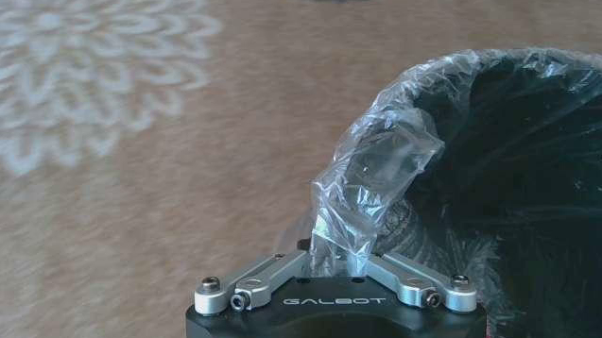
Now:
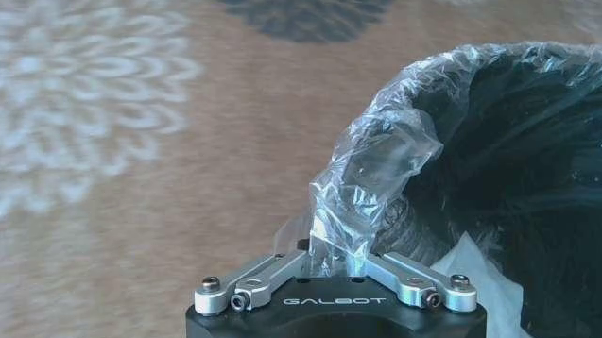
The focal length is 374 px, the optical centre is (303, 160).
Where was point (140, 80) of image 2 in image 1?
[161, 37]
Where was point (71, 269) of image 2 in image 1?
[103, 220]
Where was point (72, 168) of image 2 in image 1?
[99, 123]
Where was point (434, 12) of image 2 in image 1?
out of view
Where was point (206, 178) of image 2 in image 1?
[232, 133]
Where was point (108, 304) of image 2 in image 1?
[141, 254]
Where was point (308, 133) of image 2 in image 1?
[331, 90]
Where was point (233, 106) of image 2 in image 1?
[256, 63]
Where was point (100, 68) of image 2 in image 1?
[120, 25]
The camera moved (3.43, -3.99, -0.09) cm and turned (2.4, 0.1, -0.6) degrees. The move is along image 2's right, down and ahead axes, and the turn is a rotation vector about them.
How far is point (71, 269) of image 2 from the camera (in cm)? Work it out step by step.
In image 1: (103, 220)
Lens distortion: small
With the camera's turn undone = (103, 220) rotated by (-2.4, -0.1, 0.6) degrees = (100, 234)
Parallax in y = 234 − 269 = -35 px
Pixels from centre = 234 − 160 = 74 px
Depth = (focal length × move down − pixels from centre × move ahead) ÷ parallax = (374 × (-3.99) − 74 × (-0.09)) ÷ (-35) = (-1492.26 − (-6.66)) ÷ (-35) = -1485.6 ÷ (-35) = 42.4 cm
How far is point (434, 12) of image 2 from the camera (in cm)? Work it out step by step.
In image 1: out of view, so can't triangulate
Estimated depth ≈ 72.8 cm
